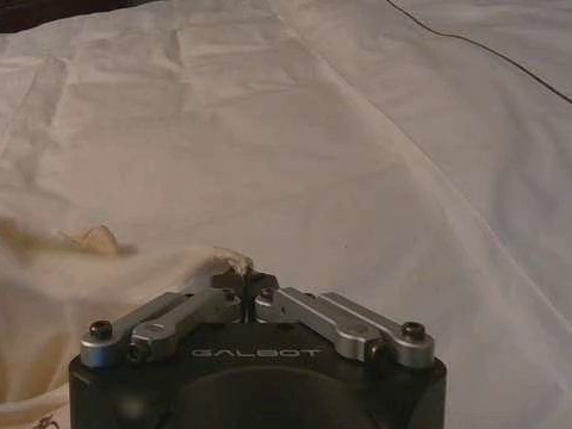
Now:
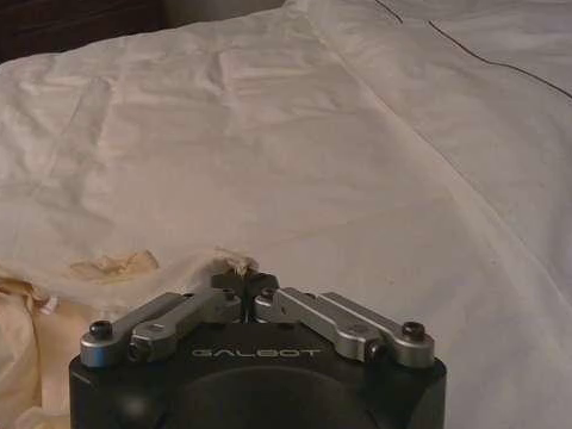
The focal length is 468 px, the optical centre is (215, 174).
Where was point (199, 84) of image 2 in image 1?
[156, 61]
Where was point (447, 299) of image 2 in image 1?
[400, 260]
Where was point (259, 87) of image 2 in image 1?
[217, 63]
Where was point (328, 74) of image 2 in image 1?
[285, 49]
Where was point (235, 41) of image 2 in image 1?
[193, 18]
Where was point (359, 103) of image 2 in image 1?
[316, 76]
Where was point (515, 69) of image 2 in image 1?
[464, 40]
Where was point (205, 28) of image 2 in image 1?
[163, 6]
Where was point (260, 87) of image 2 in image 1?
[218, 63]
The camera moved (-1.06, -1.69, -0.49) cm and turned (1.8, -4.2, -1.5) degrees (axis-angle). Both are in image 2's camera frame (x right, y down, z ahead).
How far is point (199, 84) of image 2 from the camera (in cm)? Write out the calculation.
In image 1: (156, 61)
Lens distortion: small
Without the rotation = (156, 61) rotated by (-1.8, 4.2, 1.5) degrees = (194, 76)
Disparity in y = 76 - 84 = -8 px, too small to triangulate
Estimated depth ≈ 112.5 cm
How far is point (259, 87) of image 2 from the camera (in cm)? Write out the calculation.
In image 1: (217, 63)
Lens distortion: small
Without the rotation = (217, 63) rotated by (-1.8, 4.2, 1.5) degrees = (254, 79)
Disparity in y = 79 - 87 = -8 px, too small to triangulate
Estimated depth ≈ 101.5 cm
